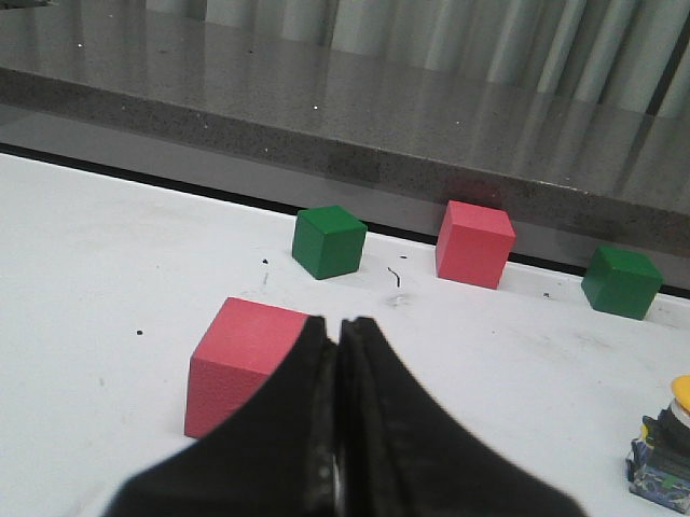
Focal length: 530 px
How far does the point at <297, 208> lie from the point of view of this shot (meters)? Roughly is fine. Maybe 0.59 meters.
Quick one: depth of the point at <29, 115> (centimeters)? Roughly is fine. 58 centimeters from the camera.
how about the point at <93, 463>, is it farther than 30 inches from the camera no
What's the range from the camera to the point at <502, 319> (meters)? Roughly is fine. Depth: 0.47 meters.
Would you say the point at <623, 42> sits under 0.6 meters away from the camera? no
